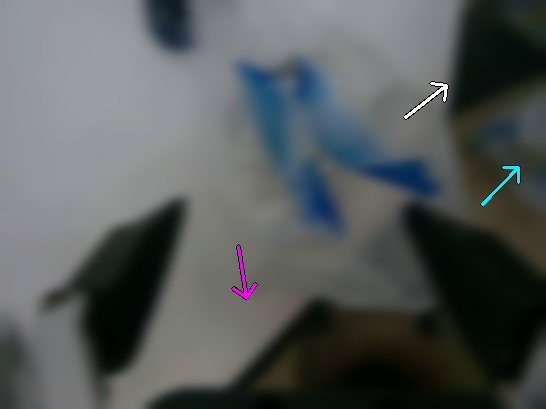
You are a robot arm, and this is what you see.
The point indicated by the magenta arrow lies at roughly 20.0 inches from the camera.
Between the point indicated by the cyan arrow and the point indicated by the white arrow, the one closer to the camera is the point indicated by the white arrow.
